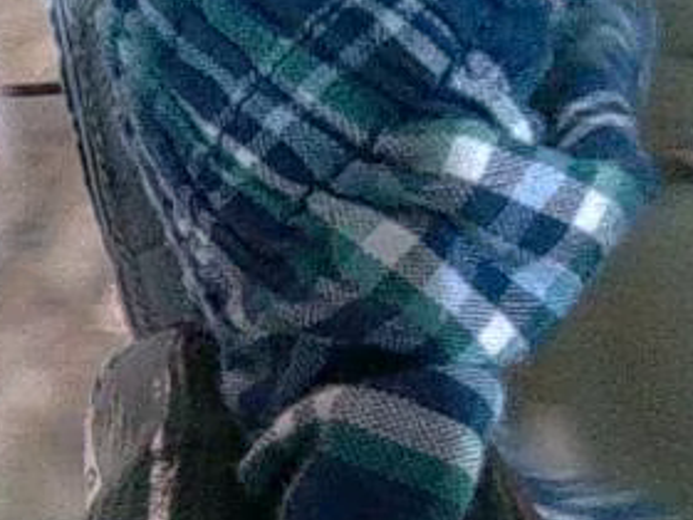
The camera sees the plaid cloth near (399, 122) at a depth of 2.7 in.
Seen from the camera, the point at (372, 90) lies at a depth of 2.7 in.
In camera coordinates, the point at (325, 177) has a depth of 2.8 in.
